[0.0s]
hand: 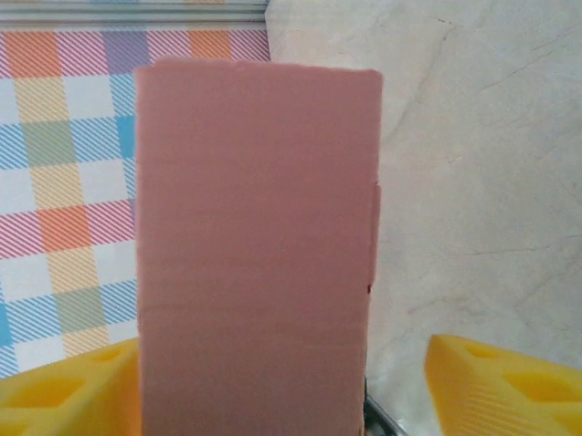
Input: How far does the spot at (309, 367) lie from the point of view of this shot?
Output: 7.3cm.
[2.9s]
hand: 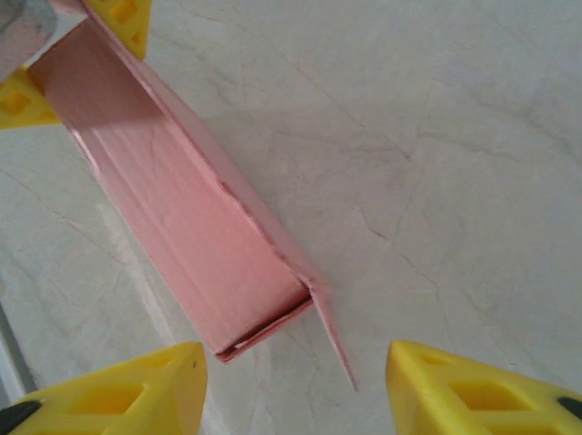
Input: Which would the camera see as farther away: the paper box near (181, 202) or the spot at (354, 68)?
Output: The spot at (354, 68), by depth.
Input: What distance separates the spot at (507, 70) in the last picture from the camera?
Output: 24.6cm.
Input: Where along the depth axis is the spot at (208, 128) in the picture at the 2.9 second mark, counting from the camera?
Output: Around 25.6cm.
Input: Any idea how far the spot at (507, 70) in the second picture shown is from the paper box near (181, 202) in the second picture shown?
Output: It's about 23.3cm.
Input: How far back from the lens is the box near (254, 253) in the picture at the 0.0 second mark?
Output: About 7.0cm from the camera.
